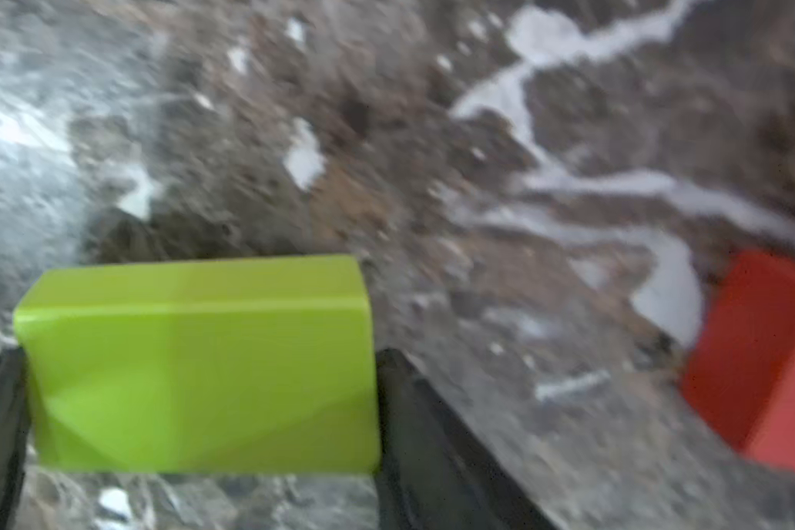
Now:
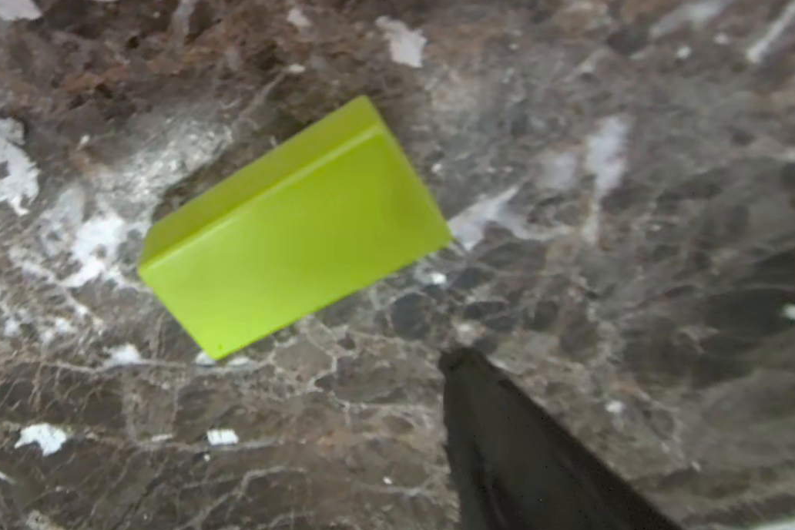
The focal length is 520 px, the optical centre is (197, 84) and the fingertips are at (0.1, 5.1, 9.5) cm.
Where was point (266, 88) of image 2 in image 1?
[165, 96]
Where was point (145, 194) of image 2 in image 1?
out of view
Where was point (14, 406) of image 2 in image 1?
out of view
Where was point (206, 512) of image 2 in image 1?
out of view
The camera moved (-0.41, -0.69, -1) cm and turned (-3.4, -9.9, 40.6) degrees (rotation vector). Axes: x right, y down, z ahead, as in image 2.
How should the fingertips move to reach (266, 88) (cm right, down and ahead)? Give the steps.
Same point in image 1: (165, 96)
Lens distortion: small
Corrected for the turn = (165, 96) rotated by (3.4, 9.9, -40.6) degrees = (253, 55)
Shift in y = 55 − 88 = -33 px
Pixels from centre = 55 − 84 = -29 px
Depth = (focal length × move down − pixels from centre × move ahead) ÷ shift = (520 × (-0.69) − (-29) × (-1)) ÷ (-33) = (-358.8 − 29) ÷ (-33) = -387.8 ÷ (-33) = 11.8 cm
Right of the camera = (x − centre x) × depth ÷ focal length = (266 − 197) × 11.8 ÷ 520 = 1.6 cm
Down from the camera = (y − centre y) × depth ÷ focal length = (88 − 84) × 11.8 ÷ 520 = 0.1 cm
From the fingertips = (right, down, depth) − fingertips = (1.6, 0.1, 11.8) − (0.1, 5.1, 9.5) = (1.5, -5.0, 2.3) cm
Would the fingertips close on that exact spot? no
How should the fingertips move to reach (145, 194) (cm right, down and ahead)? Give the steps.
Same point in image 1: out of view, so can't triangulate
Estimated depth ≈ 12.5 cm
Right of the camera ≈ -1.2 cm
Down from the camera ≈ 2.5 cm
From the fingertips = (right, down, depth) − fingertips = (-1.2, 2.5, 12.5) − (0.1, 5.1, 9.5) = (-1.3, -2.6, 3.0) cm
Would the fingertips close on that exact spot? no
